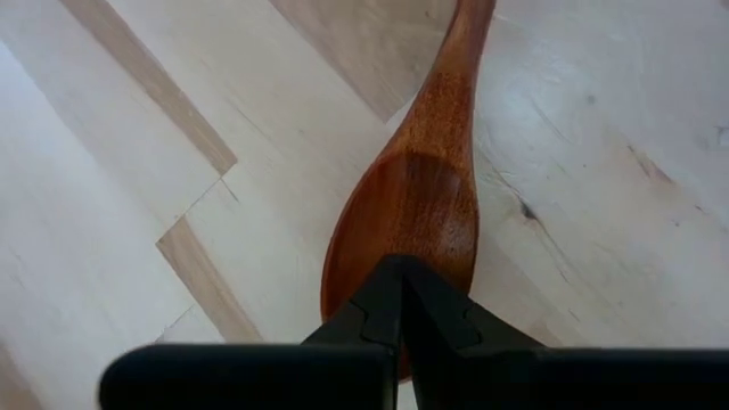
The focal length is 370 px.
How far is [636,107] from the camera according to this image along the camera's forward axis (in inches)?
3.80

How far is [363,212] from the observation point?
0.103 meters

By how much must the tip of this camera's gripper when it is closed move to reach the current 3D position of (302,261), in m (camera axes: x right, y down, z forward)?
(-0.030, -0.002, 0.004)

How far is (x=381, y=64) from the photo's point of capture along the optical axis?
0.110m

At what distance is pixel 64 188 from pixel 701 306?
199 mm

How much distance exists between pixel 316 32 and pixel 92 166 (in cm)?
9.1

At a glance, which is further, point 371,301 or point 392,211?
point 392,211

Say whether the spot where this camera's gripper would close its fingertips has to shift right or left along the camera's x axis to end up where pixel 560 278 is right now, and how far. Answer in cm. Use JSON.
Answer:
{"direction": "right", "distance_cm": 4.2}

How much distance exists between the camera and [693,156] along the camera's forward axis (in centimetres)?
9.4

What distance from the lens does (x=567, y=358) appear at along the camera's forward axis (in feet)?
0.114

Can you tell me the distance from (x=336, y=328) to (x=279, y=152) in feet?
0.223

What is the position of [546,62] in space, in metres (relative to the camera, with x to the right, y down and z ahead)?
(0.050, -0.040, 0.101)

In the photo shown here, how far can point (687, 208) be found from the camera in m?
0.094

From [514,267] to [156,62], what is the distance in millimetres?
132

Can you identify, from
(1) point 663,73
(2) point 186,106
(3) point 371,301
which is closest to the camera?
(3) point 371,301

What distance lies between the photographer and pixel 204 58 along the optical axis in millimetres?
121

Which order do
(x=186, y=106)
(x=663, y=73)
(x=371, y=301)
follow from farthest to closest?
1. (x=186, y=106)
2. (x=663, y=73)
3. (x=371, y=301)

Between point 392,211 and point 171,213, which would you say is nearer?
point 392,211

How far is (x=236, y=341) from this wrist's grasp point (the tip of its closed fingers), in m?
0.057

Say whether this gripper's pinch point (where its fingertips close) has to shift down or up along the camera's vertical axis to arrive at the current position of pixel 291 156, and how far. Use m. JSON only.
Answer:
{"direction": "up", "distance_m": 0.034}

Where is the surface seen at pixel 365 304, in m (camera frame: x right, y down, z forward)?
(0.000, 0.019, 0.072)

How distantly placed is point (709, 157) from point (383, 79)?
8.7 cm

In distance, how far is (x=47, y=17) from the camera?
5.26 inches

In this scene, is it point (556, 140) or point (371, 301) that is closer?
point (371, 301)

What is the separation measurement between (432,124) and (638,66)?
56 mm

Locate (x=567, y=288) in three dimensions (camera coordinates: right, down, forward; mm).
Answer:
(55, 22, 99)

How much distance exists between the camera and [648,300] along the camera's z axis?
9.5cm
